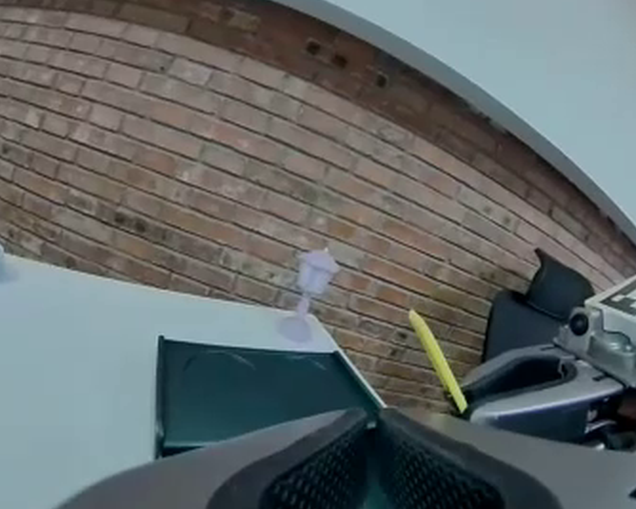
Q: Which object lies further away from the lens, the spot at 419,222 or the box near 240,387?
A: the spot at 419,222
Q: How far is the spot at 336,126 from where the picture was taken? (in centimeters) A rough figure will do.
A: 68cm
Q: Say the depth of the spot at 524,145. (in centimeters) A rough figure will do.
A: 71cm
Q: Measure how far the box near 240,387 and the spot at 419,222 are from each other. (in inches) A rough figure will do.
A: 25in
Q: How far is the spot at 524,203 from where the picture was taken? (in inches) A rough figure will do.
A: 29in
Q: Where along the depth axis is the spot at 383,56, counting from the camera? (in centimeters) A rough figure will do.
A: 65cm
